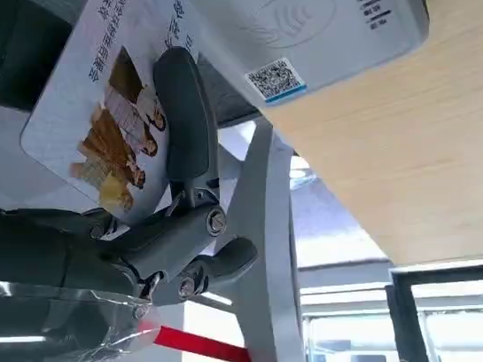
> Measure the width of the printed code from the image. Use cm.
2.0cm
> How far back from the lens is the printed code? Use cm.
17.9cm
